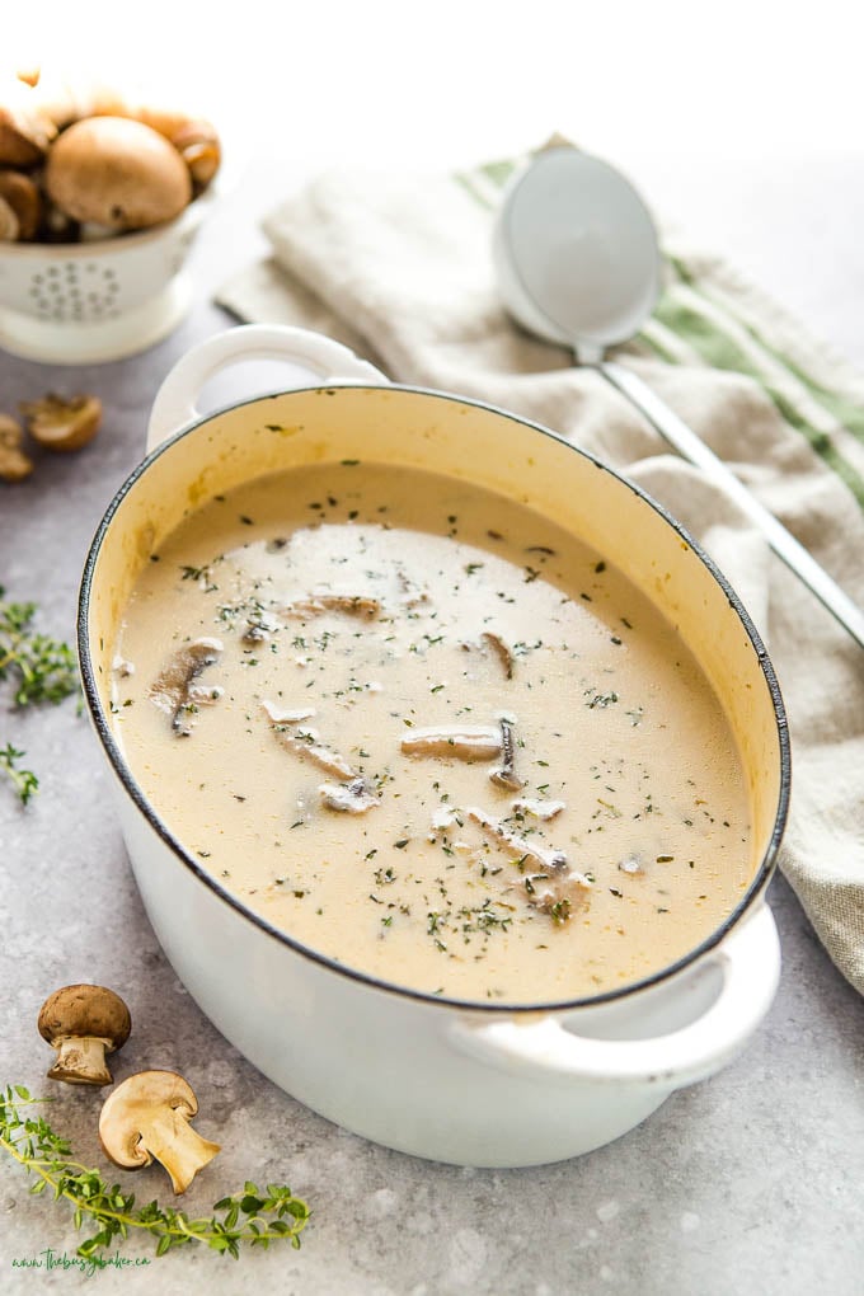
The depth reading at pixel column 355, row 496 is 0.93 m.
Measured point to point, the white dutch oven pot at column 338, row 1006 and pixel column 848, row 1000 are 0.25 m apart.
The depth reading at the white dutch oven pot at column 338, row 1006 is 0.70 m.
